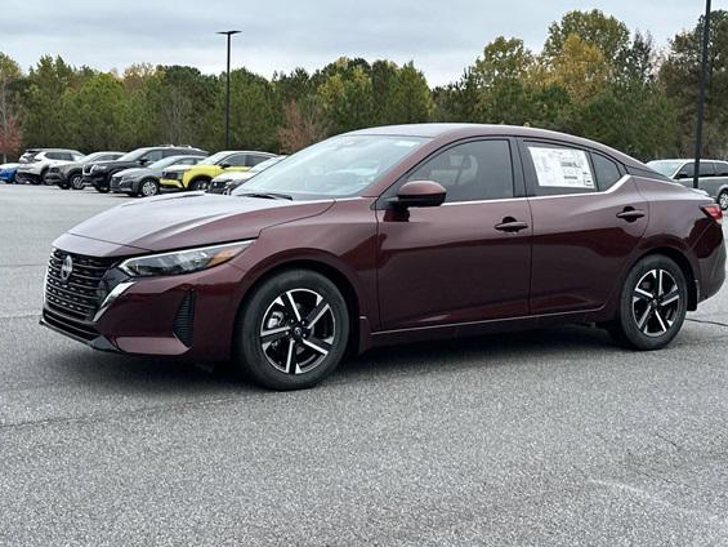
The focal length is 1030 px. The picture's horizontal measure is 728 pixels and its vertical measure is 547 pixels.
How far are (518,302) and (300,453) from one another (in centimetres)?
246

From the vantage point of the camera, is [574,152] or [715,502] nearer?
[715,502]

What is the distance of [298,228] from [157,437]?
1.52 metres

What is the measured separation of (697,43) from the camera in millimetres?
78117

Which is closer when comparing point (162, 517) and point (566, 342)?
point (162, 517)

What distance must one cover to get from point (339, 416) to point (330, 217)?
1.23 m

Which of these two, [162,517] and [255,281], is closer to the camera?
[162,517]

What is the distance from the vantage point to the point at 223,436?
4.98m

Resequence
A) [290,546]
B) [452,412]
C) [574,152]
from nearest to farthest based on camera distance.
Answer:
[290,546]
[452,412]
[574,152]

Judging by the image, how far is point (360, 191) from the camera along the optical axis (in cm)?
626

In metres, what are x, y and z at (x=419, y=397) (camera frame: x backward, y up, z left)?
(-5.86, -0.71, -0.32)

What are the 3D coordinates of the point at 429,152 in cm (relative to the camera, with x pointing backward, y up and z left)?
(-650, 76, -42)

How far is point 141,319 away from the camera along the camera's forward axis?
555 centimetres

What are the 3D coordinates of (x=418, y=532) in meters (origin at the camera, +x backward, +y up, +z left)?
(-3.80, -0.95, -0.20)

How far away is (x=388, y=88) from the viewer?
6430cm

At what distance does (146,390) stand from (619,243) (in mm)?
3382

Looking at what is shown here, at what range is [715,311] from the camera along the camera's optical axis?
31.0ft

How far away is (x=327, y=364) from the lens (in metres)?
5.99

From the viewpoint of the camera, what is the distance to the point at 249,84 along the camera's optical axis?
7124 centimetres

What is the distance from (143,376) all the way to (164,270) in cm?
89

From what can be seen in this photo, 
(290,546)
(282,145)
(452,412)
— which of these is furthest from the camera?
(282,145)

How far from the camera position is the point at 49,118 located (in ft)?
243

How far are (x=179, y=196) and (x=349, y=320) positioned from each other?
1.50 metres
